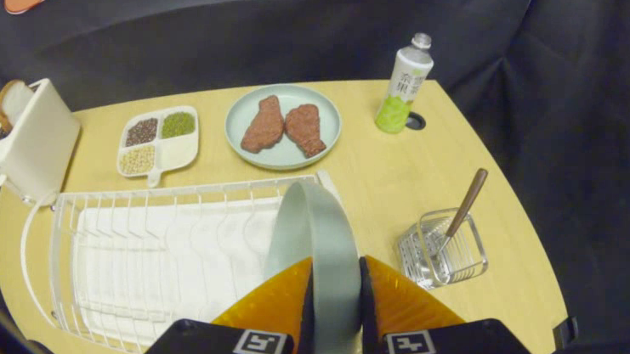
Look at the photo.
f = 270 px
Looking through the camera, pixel column 456, row 291 is about 0.33m away.
Pixel column 140, row 267 appears at a camera distance of 0.31m.
Between the green-and-white bottle at column 404, row 85 and the wooden table at column 383, row 171, the one lying at greater depth is the wooden table.
The camera is separated from pixel column 394, row 4 by 0.49m.
The vector from the green-and-white bottle at column 404, row 85 to the wooden table at column 383, row 171 has a length of 0.17m.
Pixel column 228, row 64 is farther from the camera than pixel column 144, row 25 by 0.16m.
In camera coordinates, pixel column 520, row 101 has a depth of 0.67m.
